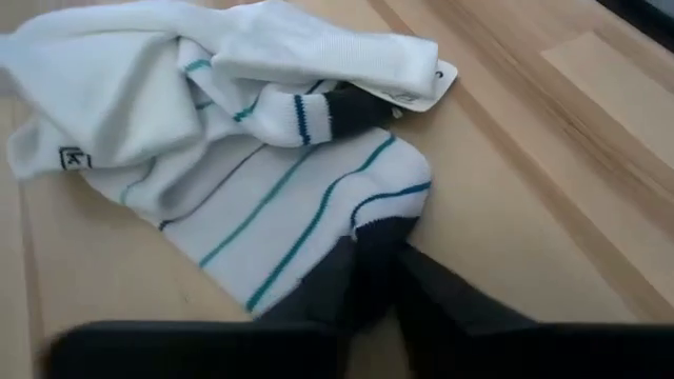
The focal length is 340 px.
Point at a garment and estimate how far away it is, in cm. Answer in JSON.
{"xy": [176, 90], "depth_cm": 11.0}
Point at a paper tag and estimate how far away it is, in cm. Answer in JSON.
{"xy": [408, 100], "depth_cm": 11.4}
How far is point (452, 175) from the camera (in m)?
0.11
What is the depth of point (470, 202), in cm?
10.6
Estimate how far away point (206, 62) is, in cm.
11.2
